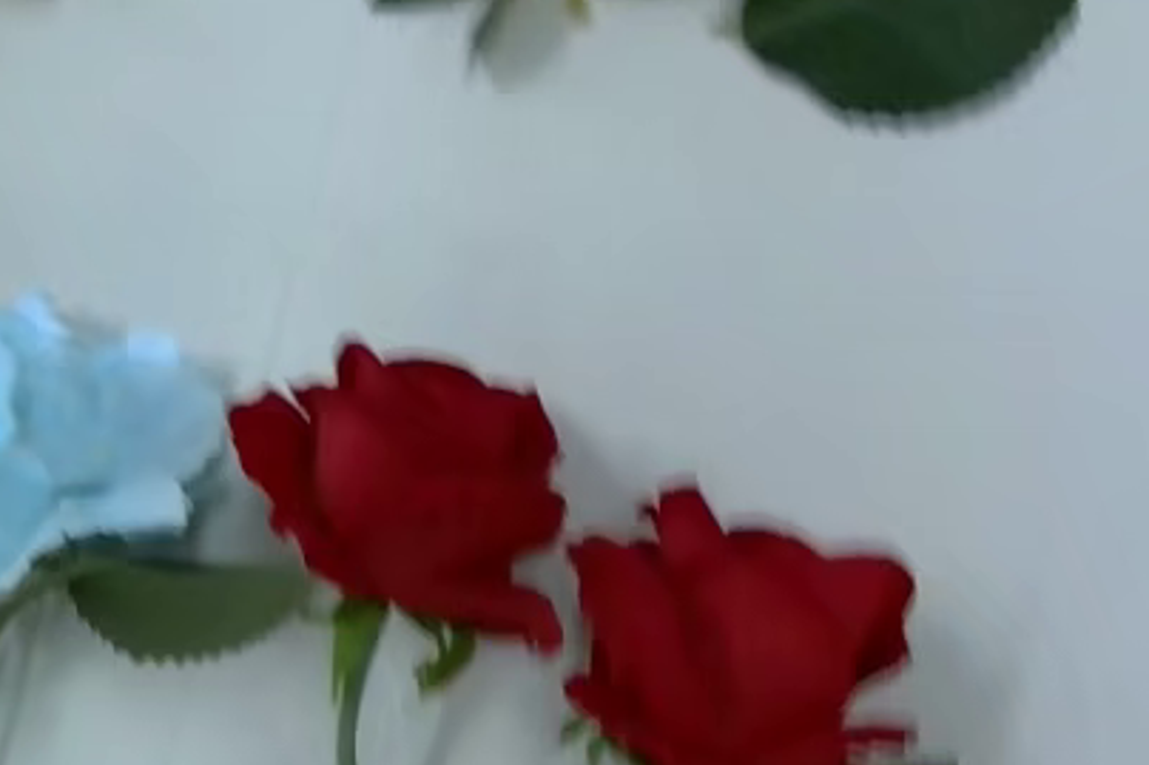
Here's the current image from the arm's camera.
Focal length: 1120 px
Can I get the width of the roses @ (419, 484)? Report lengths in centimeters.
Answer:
Something like 8 cm.
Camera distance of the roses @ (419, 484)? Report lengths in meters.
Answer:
0.25 m.
